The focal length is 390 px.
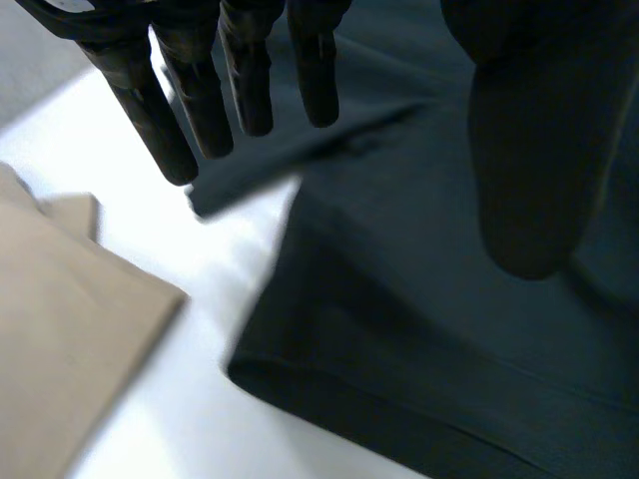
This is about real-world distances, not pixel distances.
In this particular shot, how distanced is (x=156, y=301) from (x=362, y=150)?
0.180 m

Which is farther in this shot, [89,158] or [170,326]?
[89,158]

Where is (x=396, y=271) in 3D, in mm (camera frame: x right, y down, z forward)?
(45, 17, 234)

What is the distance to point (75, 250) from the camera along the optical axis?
0.250 metres

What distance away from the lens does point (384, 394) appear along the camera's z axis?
7.78 inches

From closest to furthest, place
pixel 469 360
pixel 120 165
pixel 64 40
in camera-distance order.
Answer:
pixel 469 360 → pixel 120 165 → pixel 64 40

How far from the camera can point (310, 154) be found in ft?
0.995

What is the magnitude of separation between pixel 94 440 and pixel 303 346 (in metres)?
0.128

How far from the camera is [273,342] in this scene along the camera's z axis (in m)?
0.225

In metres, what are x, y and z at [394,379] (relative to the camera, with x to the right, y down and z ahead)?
(0.038, 0.070, 0.200)

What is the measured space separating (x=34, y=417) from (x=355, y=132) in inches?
10.78

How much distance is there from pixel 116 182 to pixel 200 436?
0.860ft

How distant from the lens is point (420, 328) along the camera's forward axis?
21.3 cm

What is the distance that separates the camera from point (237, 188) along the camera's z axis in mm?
308

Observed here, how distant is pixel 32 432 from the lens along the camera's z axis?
0.210m

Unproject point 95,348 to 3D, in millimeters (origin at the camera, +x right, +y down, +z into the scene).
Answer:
(-134, 63, 231)

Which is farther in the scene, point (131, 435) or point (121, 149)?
point (121, 149)

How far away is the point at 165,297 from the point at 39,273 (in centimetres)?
7.9

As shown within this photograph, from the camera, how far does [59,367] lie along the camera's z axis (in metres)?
0.224

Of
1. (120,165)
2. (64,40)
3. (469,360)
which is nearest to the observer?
(469,360)

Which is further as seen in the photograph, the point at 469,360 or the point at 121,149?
the point at 121,149

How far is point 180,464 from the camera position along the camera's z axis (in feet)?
0.664

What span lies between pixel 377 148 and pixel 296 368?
170mm
